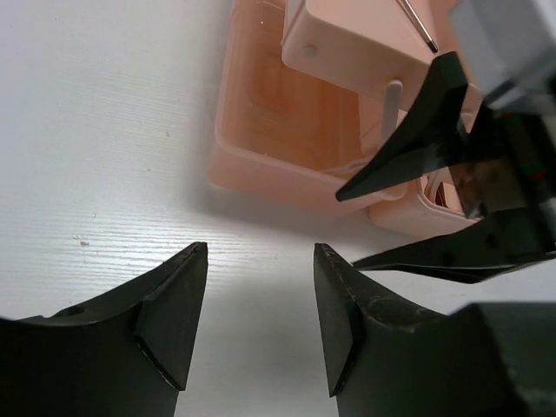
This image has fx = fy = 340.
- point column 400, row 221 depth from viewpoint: 44 cm.
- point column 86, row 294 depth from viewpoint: 31 cm.
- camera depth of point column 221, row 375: 33 cm.
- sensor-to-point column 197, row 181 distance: 39 cm.
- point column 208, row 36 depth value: 47 cm.
